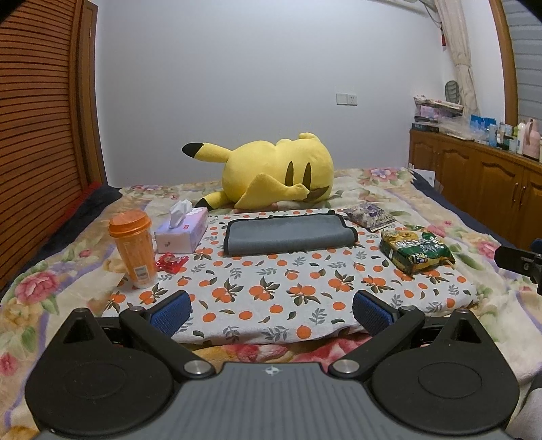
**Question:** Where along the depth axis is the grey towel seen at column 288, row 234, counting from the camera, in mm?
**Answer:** The grey towel seen at column 288, row 234 is at a depth of 596 mm.

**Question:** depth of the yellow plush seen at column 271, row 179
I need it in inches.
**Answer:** The yellow plush seen at column 271, row 179 has a depth from the camera of 29.2 in.

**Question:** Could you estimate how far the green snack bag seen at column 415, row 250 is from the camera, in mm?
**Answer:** The green snack bag seen at column 415, row 250 appears at a camera distance of 457 mm.

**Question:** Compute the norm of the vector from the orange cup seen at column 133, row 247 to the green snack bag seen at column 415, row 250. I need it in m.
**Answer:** A string stretched from the orange cup seen at column 133, row 247 to the green snack bag seen at column 415, row 250 would measure 0.537 m.

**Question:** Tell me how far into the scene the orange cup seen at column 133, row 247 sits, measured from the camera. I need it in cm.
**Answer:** Relative to the camera, the orange cup seen at column 133, row 247 sits at a depth of 39.5 cm.

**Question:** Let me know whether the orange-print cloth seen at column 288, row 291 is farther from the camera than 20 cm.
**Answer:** yes

